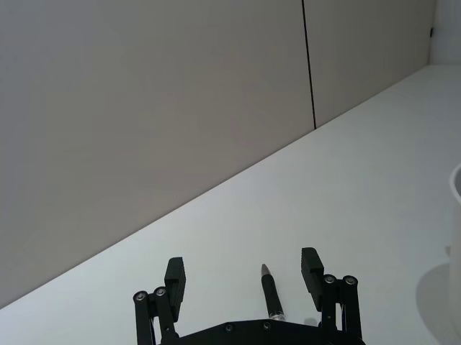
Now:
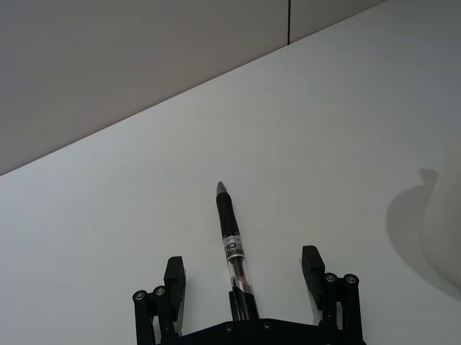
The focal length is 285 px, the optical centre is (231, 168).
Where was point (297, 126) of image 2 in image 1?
[325, 207]
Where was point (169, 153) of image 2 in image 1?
[216, 236]
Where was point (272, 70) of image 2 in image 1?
[301, 156]
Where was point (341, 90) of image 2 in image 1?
[364, 171]
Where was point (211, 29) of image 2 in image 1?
[247, 127]
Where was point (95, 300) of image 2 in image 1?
out of view
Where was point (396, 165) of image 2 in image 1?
[420, 242]
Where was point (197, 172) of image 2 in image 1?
[240, 252]
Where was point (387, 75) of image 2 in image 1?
[406, 154]
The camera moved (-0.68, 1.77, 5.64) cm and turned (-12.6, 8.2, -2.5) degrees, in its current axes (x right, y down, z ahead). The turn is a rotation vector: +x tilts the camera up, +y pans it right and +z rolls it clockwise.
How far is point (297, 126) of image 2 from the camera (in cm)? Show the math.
Same point in image 1: (325, 207)
Lens distortion: small
Corrected for the turn = (325, 207) rotated by (12.6, -8.2, 2.5) degrees = (281, 147)
Shift in y = 147 - 126 = 21 px
Pixels from centre = 147 - 168 = -21 px
Depth = (focal length × move down - pixels from centre × move ahead) / shift = (285 × 1.77 - (-21) × 5.64) / 21 = (504.45 - (-118.44)) / 21 = 622.89 / 21 = 29.7 cm
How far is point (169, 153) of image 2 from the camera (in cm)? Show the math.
Same point in image 1: (216, 236)
Lens distortion: small
Corrected for the turn = (216, 236) rotated by (12.6, -8.2, 2.5) degrees = (174, 171)
Shift in y = 171 - 153 = 18 px
Pixels from centre = 171 - 168 = 3 px
Depth = (focal length × move down - pixels from centre × move ahead) / shift = (285 × 1.77 - 3 × 5.64) / 18 = (504.45 - 16.92) / 18 = 487.53 / 18 = 27.1 cm
